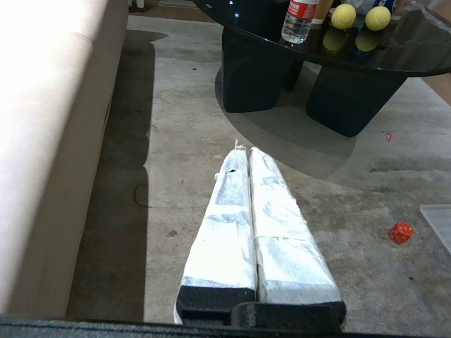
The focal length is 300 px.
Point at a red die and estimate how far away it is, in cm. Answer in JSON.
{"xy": [400, 233], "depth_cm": 88.7}
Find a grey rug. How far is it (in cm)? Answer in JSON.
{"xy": [362, 179], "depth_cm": 108.7}
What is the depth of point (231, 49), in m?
1.030
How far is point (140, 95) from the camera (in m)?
1.250
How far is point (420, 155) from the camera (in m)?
1.232
